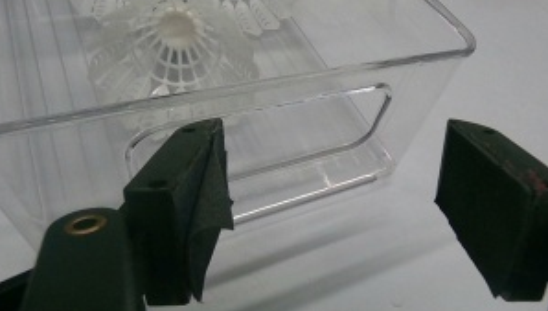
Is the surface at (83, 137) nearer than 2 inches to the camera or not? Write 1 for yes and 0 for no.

0

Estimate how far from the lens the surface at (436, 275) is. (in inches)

6.4 inches

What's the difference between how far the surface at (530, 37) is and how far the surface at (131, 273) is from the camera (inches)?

9.4 inches

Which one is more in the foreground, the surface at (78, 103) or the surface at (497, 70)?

the surface at (78, 103)

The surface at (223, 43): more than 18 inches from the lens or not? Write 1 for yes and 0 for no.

0

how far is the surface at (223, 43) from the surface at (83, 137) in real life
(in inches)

5.7 inches

